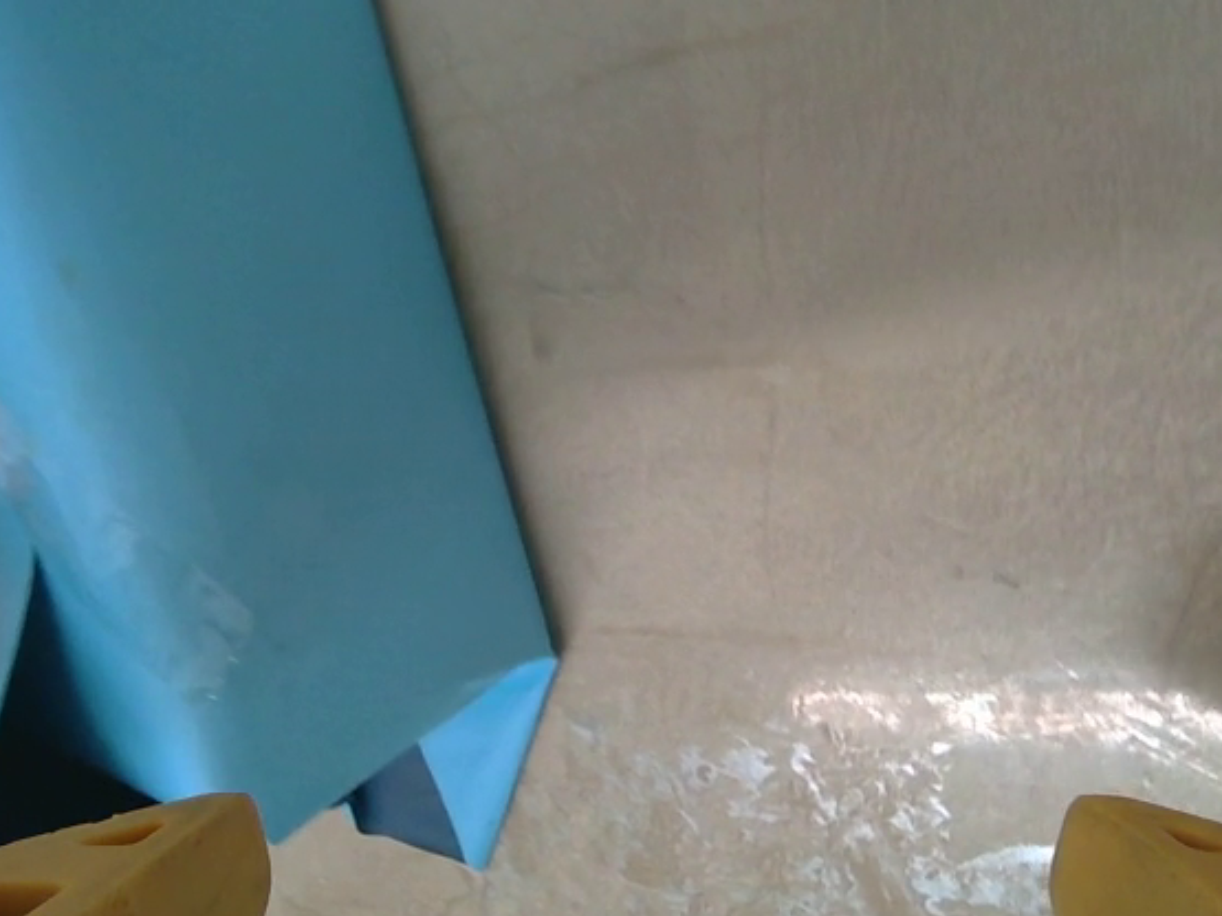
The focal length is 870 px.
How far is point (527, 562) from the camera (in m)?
0.171
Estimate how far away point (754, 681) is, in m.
0.149
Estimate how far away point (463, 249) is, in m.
0.161
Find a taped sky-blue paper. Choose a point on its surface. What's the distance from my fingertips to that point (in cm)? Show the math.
Where the fingertips would meet: pixel (659, 836), depth ≈ 9.4 cm
Taped sky-blue paper: pixel (205, 313), depth ≈ 12.6 cm
Forward = object depth - fingertip depth = 12.6 - 9.4 = 3.2 cm
Right of the fingertips ≈ -6.6 cm
Down from the fingertips ≈ -6.5 cm
Total distance = √(forward² + right² + down²) = √(3.2² + (-6.6)² + (-6.5)²) = 9.8 cm
